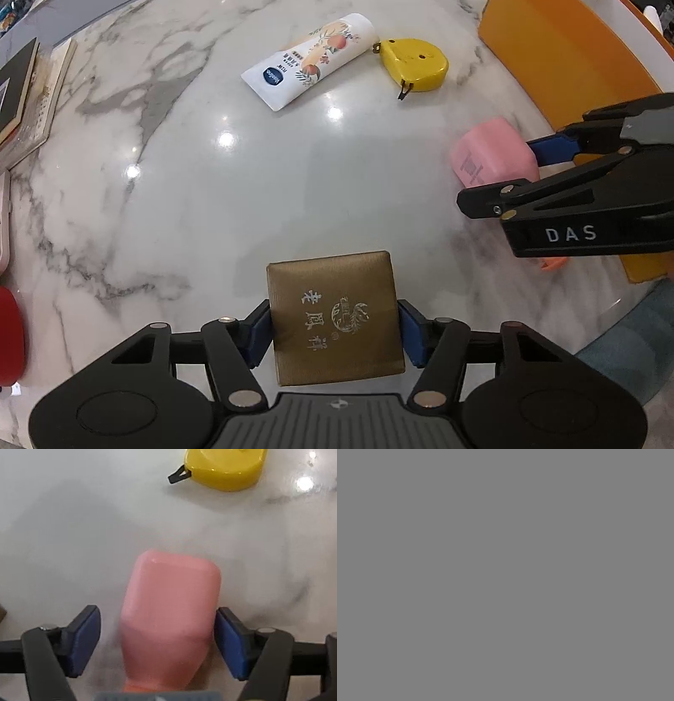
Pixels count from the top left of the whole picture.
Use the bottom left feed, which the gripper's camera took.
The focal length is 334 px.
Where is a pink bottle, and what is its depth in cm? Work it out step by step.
Pixel: (171, 605)
Edge pixels: (119, 618), (213, 631)
Apparent size = √((213 − 119)² + (631 − 618)²) = 95 px
Actual size ≈ 3.6 cm
Depth = focal length × actual size / apparent size = 334 × 3.6 / 95 = 12.7 cm
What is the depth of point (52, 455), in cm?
23.7
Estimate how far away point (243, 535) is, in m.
0.197
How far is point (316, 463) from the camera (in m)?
0.215
